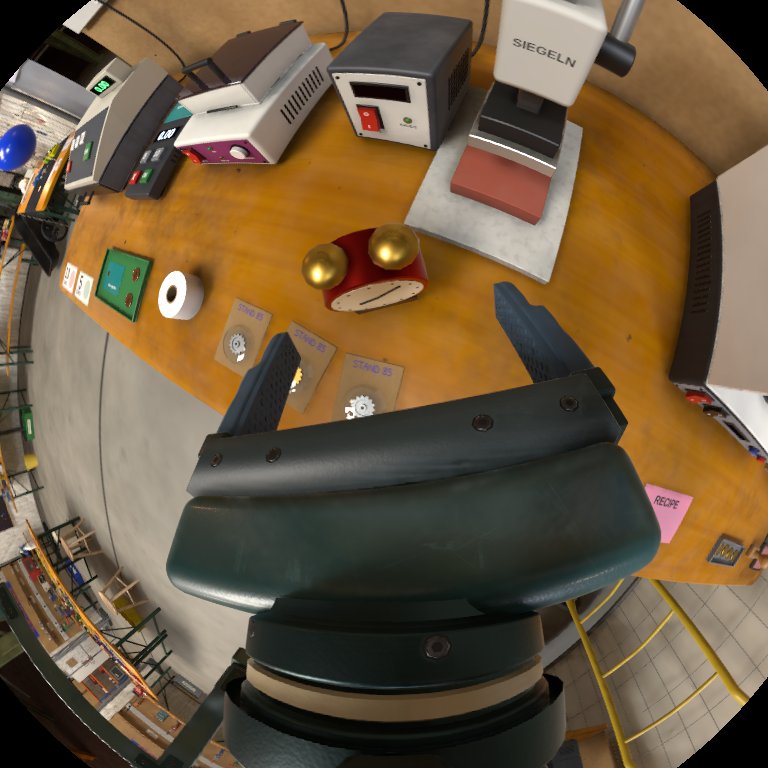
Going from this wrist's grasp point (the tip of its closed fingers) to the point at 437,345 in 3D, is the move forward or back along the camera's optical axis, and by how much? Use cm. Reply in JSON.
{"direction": "forward", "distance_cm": 11.9}

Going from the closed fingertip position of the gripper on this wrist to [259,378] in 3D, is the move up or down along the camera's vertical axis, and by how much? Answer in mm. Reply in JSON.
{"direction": "down", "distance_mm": 30}

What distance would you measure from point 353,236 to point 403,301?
9.3 cm

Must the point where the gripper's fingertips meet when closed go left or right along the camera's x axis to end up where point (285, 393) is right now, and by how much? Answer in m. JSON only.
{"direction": "left", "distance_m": 0.052}

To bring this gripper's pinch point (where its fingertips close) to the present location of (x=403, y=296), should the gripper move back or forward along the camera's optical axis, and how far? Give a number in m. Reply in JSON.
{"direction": "forward", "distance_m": 0.089}

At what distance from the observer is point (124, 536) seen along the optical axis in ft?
5.22

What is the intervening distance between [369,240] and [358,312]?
9.9cm

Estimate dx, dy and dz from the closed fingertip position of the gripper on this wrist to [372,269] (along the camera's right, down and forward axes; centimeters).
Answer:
(-1.1, -4.2, 3.1)

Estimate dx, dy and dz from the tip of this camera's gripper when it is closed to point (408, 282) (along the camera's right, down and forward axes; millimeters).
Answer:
(14, -39, 48)

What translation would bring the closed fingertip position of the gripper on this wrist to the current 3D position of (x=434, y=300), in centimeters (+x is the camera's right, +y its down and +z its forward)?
(4.4, -4.6, 11.6)

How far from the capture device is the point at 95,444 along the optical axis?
5.005 feet

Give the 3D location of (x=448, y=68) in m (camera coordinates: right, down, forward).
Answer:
(0.056, -0.276, 0.141)

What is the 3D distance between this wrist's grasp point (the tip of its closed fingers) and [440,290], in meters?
0.14

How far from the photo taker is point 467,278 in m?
0.26

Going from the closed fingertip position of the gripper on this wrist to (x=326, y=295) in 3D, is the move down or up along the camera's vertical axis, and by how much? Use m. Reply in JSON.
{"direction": "up", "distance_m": 0.031}

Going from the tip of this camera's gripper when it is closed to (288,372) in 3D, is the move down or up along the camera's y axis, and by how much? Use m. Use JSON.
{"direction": "down", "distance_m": 0.027}

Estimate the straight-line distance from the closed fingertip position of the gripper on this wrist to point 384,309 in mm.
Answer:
130

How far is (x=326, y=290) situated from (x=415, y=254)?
70 millimetres

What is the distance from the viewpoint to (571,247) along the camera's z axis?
0.23m

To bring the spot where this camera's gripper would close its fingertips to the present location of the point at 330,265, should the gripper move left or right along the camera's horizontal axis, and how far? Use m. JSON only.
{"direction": "left", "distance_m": 0.037}
